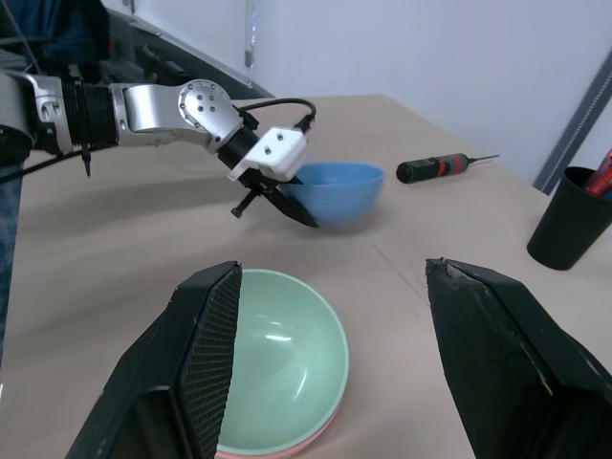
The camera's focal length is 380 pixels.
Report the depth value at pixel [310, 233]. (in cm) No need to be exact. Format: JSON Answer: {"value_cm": 47}
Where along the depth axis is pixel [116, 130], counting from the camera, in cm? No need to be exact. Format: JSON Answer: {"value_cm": 36}
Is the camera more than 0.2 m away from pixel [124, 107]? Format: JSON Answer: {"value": true}
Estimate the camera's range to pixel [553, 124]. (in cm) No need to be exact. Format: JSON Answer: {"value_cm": 82}
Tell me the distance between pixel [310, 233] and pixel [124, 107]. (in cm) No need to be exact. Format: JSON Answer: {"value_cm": 25}
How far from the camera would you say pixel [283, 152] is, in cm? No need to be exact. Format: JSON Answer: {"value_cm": 37}
